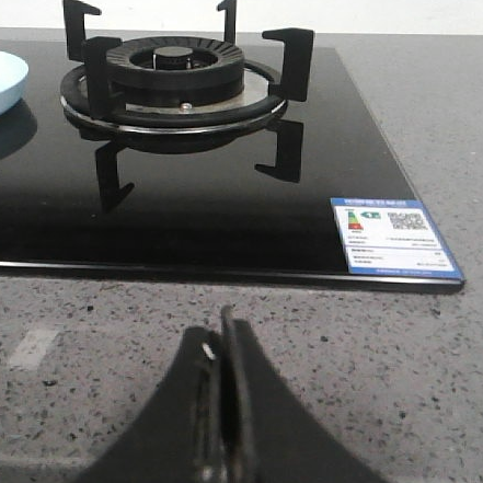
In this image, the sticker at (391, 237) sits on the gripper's right.
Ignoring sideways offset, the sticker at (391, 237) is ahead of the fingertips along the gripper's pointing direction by 13.6 cm.
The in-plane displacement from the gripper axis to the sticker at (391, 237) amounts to 8.1 cm to the right and 2.6 cm down.
